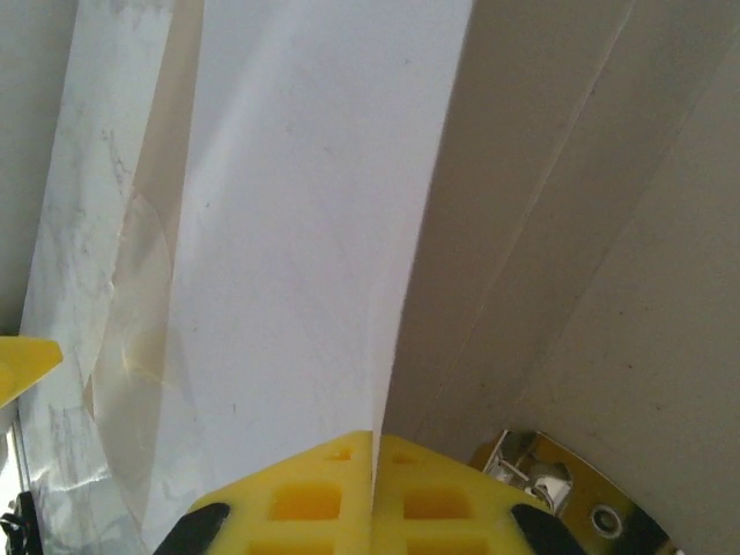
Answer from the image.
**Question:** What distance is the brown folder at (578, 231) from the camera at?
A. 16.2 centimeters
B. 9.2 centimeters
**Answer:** B

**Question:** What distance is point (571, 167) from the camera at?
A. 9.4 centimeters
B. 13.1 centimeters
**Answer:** A

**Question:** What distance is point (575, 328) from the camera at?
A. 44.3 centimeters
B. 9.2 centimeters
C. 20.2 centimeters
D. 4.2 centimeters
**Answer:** B

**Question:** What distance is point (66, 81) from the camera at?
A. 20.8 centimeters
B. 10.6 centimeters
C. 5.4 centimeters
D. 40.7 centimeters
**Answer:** D

